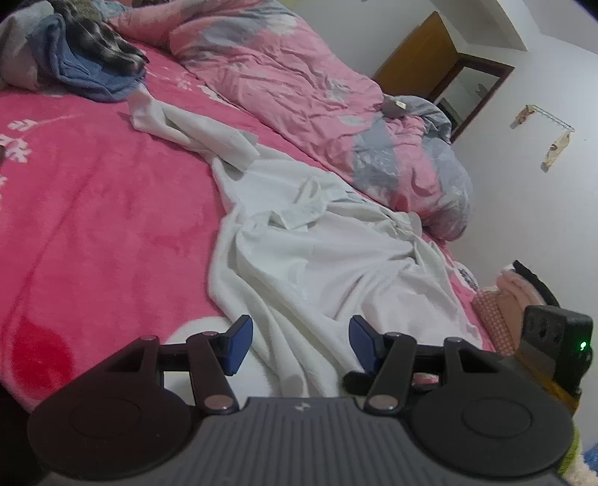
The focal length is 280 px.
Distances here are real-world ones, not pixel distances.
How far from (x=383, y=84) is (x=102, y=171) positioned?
8.904ft

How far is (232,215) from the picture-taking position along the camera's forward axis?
0.822 feet

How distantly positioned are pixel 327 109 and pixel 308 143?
199mm

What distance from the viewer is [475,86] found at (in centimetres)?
215.1

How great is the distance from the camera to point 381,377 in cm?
6.9

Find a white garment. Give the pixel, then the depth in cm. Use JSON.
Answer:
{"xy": [321, 258], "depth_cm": 32.1}

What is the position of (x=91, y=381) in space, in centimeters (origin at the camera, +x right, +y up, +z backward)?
(-5.8, -3.6, -5.4)

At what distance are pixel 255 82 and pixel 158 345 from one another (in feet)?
2.579

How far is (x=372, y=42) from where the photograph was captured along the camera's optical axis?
1.977m

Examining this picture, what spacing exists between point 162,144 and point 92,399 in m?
0.343

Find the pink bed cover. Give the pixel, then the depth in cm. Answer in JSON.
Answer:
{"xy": [93, 224], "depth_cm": 16.8}

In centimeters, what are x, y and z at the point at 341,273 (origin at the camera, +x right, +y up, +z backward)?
(4.7, -2.5, -32.5)

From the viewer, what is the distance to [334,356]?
0.674 feet

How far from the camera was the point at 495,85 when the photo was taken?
1.650m

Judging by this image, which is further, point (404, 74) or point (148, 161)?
point (404, 74)

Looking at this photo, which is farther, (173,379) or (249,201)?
(249,201)

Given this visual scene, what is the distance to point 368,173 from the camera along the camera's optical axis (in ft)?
2.321

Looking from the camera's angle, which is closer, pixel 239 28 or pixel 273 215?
pixel 273 215

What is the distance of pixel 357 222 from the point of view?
48.9cm
